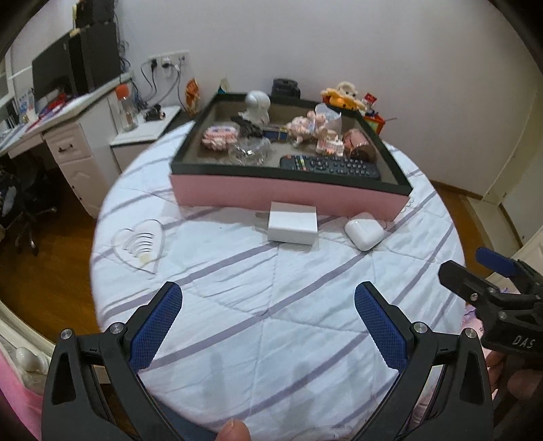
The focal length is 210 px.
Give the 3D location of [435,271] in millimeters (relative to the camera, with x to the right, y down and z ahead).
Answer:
(222, 64, 202)

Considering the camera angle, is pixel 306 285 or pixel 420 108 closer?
pixel 306 285

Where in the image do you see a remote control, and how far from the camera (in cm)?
(329, 166), 27.6 cm

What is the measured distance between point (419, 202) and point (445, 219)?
66 millimetres

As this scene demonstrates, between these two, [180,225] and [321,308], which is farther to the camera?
[180,225]

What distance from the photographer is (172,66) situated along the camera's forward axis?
828mm

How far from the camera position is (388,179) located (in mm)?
259

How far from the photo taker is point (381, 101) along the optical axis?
1033 millimetres

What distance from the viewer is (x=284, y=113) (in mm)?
362

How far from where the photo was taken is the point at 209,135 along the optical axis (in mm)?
279

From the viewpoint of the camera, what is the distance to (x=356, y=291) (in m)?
0.106

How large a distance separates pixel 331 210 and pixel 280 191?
0.069 m

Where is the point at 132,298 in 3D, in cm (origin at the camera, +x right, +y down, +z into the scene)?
(-12.6, 7.1, 15.8)

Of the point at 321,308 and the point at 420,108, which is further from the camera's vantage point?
the point at 420,108

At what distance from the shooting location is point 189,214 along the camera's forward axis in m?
0.224

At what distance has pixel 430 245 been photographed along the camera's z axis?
228 mm

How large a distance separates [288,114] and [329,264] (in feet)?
0.975

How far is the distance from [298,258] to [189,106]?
1114 millimetres
